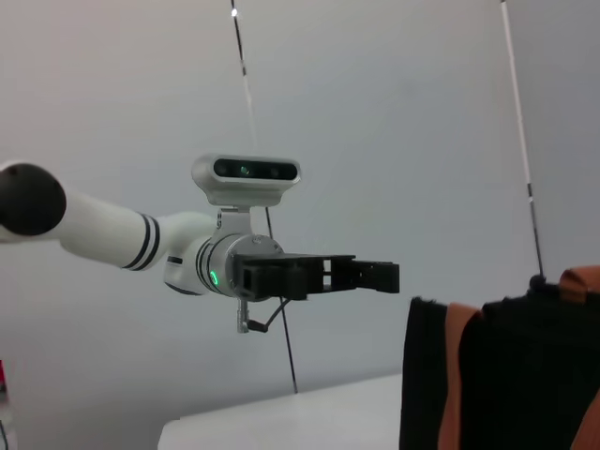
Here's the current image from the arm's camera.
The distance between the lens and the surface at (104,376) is 81 cm.
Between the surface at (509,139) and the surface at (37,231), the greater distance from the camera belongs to the surface at (509,139).
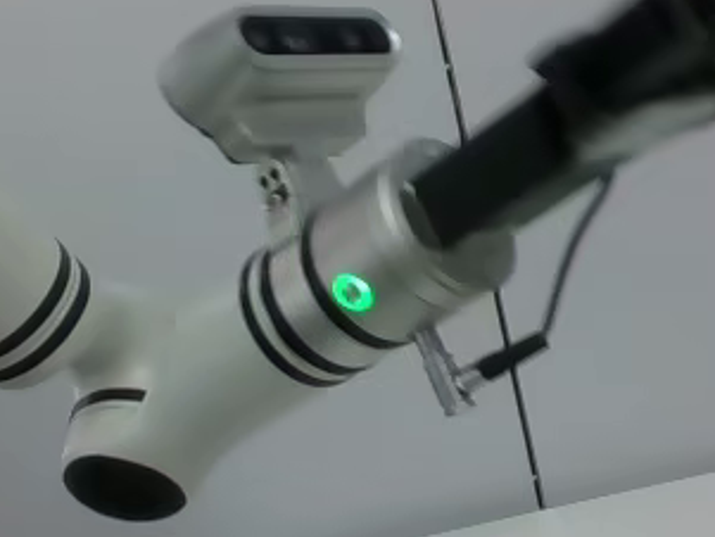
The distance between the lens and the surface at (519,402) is 83 cm.
